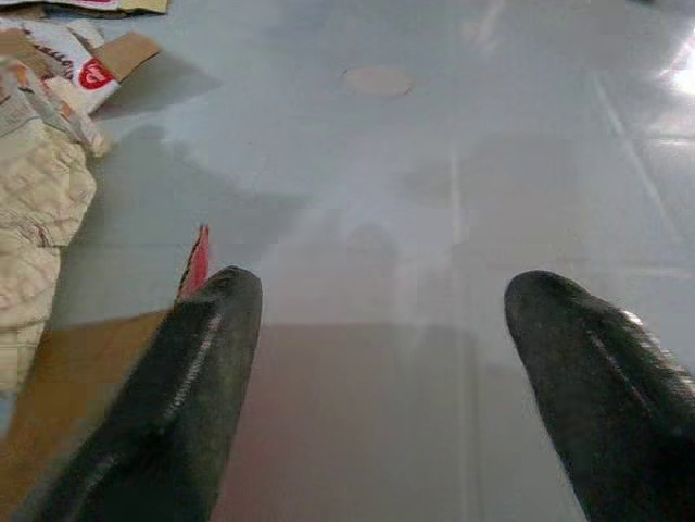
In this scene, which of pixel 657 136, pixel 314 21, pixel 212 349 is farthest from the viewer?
pixel 314 21

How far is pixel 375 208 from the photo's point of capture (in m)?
0.18

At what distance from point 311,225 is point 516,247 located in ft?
0.27

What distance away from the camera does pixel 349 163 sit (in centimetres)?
20.5

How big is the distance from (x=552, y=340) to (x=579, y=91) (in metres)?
0.27

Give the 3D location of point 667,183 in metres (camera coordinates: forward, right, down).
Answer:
(0.219, 0.162, -0.036)

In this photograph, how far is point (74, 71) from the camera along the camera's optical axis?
8.81 inches

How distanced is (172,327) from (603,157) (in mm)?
239

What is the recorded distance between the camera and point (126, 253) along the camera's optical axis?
0.15 metres

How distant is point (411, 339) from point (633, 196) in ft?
0.48

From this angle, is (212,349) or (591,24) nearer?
(212,349)

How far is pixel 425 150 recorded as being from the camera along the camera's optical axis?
0.722 feet

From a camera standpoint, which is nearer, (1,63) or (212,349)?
(212,349)

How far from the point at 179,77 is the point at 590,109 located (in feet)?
0.82

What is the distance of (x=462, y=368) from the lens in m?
0.14

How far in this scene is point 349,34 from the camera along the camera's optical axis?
1.059 ft

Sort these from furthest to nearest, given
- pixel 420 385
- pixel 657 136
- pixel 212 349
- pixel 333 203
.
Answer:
pixel 657 136 > pixel 333 203 > pixel 420 385 > pixel 212 349

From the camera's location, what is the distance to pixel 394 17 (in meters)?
0.35

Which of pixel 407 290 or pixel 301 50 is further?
pixel 301 50

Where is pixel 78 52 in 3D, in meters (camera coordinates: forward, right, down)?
(0.237, -0.146, -0.110)

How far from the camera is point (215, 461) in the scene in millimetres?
65

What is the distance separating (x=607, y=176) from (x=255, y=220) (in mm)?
175

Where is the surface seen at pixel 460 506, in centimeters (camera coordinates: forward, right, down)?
(10.5, 2.8, 6.1)
